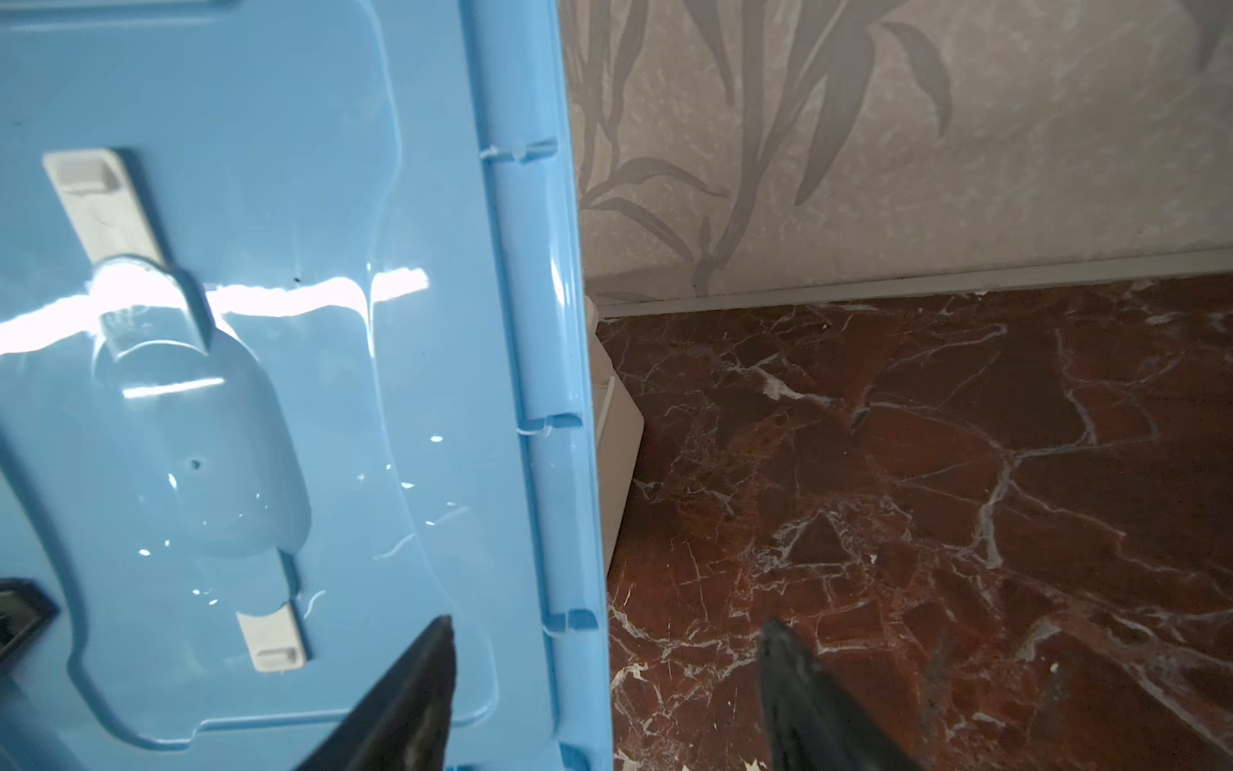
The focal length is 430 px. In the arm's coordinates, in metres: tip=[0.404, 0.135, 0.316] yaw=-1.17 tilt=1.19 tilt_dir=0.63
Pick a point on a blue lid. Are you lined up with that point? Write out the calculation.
Blue lid: pixel (314, 437)
Going straight down, the gripper lands at: (811, 711)
Gap right in the image ~ -0.084 m
Gap up in the image ~ 0.056 m
Image right, in the arm's axes = (cos(yaw), sin(yaw)) = (cos(-1.17), sin(-1.17)) = (0.390, -0.921)
Image up, in the arm's axes = (-sin(yaw), cos(yaw)) = (0.921, 0.390)
Move = gap right * image right + gap up * image up = -0.084 * (0.390, -0.921) + 0.056 * (0.921, 0.390) = (0.019, 0.099) m
New position = tip + move = (0.404, 0.135) + (0.019, 0.099) = (0.423, 0.234) m
Distance to move = sqrt(0.019**2 + 0.099**2) = 0.101 m
Lined up (within 0.02 m)? 0.101 >= 0.02, so no
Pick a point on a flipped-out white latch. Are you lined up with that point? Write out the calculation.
Flipped-out white latch: pixel (117, 236)
Going straight down, the gripper lands at: (811, 711)
Gap right in the image ~ -0.088 m
Gap up in the image ~ 0.082 m
Image right, in the arm's axes = (cos(yaw), sin(yaw)) = (cos(-1.17), sin(-1.17)) = (0.390, -0.921)
Image up, in the arm's axes = (-sin(yaw), cos(yaw)) = (0.921, 0.390)
Move = gap right * image right + gap up * image up = -0.088 * (0.390, -0.921) + 0.082 * (0.921, 0.390) = (0.041, 0.113) m
New position = tip + move = (0.404, 0.135) + (0.041, 0.113) = (0.445, 0.248) m
Distance to move = sqrt(0.041**2 + 0.113**2) = 0.120 m
Lined up (within 0.02 m)? 0.120 >= 0.02, so no
